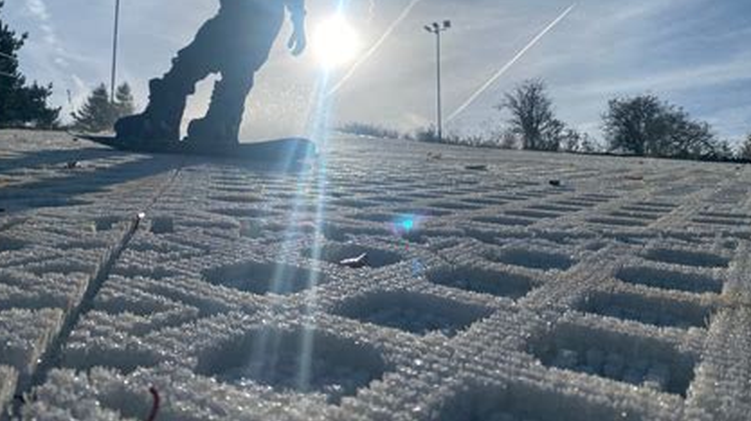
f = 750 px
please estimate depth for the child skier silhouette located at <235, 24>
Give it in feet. 12.6
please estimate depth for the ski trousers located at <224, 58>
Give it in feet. 12.7
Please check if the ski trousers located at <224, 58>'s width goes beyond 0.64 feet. Yes.
